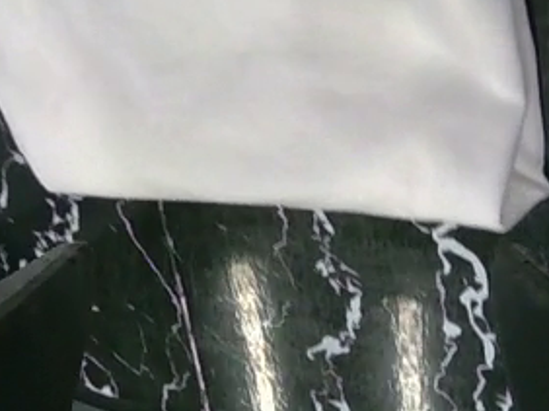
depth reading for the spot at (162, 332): 37.7 centimetres
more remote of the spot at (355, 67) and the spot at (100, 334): the spot at (100, 334)
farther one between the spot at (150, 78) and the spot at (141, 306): the spot at (141, 306)
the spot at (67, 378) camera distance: 13.6 centimetres
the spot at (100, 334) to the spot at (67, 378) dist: 27.5 centimetres
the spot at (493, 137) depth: 21.9 centimetres
